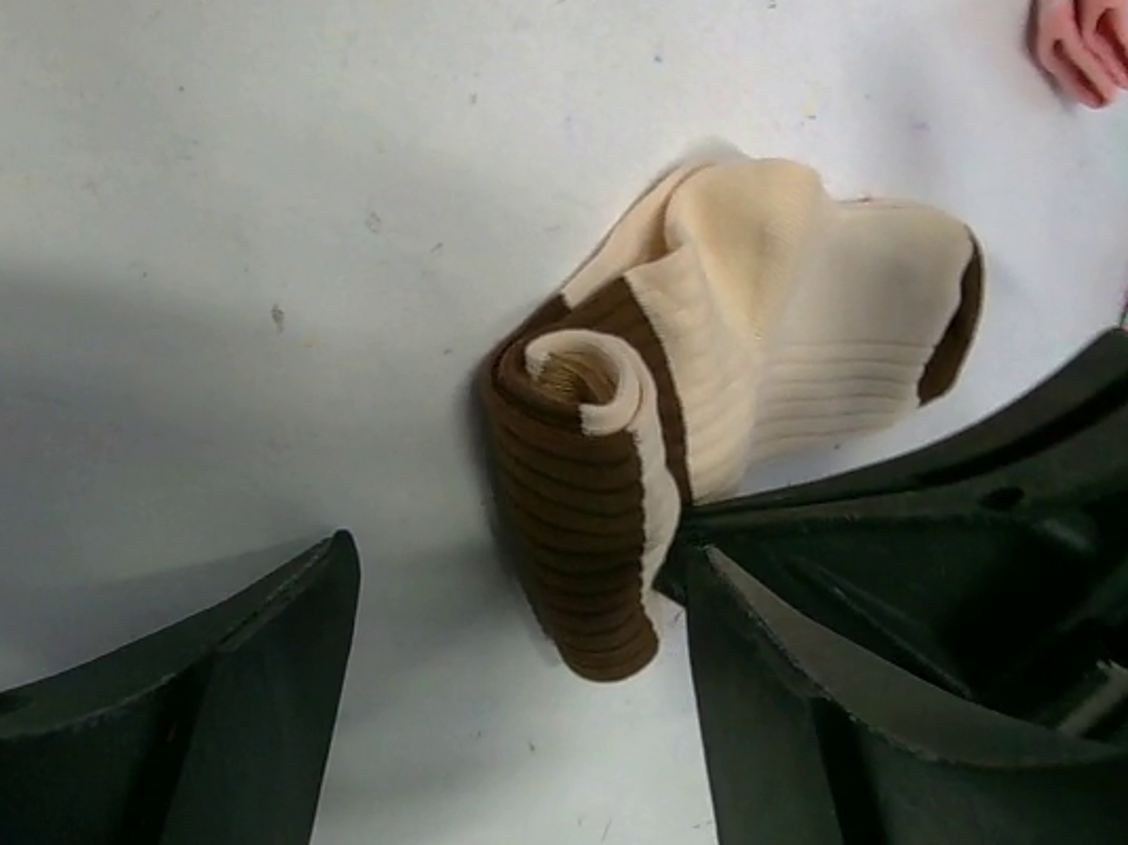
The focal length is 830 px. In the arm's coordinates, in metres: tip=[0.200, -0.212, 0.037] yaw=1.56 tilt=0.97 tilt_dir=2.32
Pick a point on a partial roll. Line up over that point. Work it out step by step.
Partial roll: at (589, 477)
Spot straight below the gripper: (424, 522)
Error right in the image ≈ 0.017 m
Error up in the image ≈ 0.012 m
Image right, in the arm's axes = (cos(yaw), sin(yaw)) = (cos(1.56), sin(1.56)) = (0.011, 1.000)
Image up, in the arm's axes = (-sin(yaw), cos(yaw)) = (-1.000, 0.011)
Move = error right × image right + error up × image up = 0.017 × (0.011, 1.000) + 0.012 × (-1.000, 0.011) = (-0.012, 0.017) m
New position = tip + move = (0.200, -0.212) + (-0.012, 0.017) = (0.188, -0.195) m
Distance to move = √((-0.012)² + 0.017²) = 0.021 m
Lined up already (within 0.02 m)? 0.021 ≥ 0.02, so no
